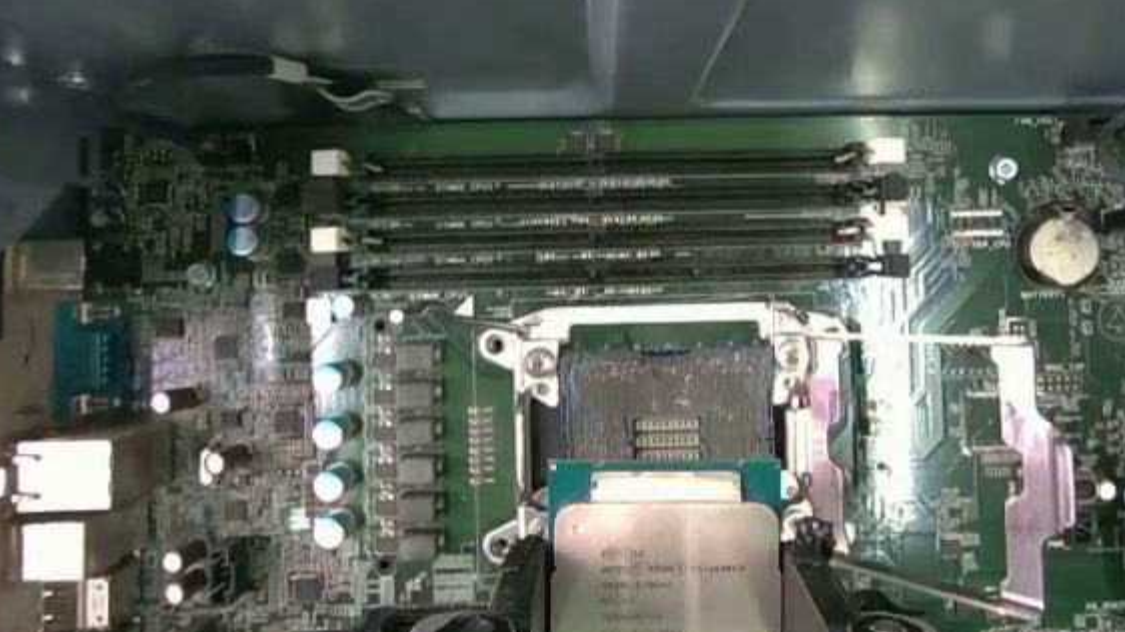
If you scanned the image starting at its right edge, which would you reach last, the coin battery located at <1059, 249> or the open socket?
the open socket
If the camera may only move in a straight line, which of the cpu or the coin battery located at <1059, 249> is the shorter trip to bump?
the cpu
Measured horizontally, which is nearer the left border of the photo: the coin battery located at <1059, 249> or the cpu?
the cpu
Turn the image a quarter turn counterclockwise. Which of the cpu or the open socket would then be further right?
the cpu
